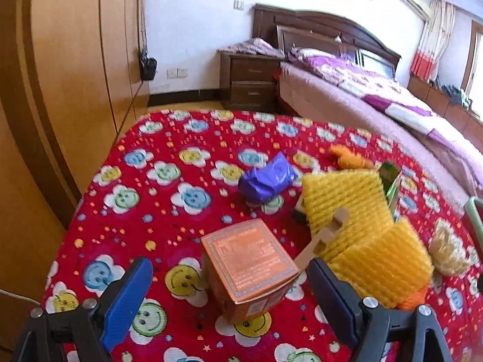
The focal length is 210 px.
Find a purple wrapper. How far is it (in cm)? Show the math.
Location: (259, 186)
Endpoints: (259, 169), (275, 195)
Size in the image = sqrt((275 - 259)^2 + (195 - 169)^2) = 31 px
True size: about 3.1 cm
Distance from the camera = focal length * true size / size in the image = 210 * 3.1 / 31 = 21.0 cm
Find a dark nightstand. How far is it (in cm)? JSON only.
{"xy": [247, 84], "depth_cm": 147.4}
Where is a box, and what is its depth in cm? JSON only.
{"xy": [250, 270], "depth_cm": 11.2}
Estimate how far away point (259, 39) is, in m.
1.368
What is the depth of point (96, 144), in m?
0.496
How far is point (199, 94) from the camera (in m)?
1.759
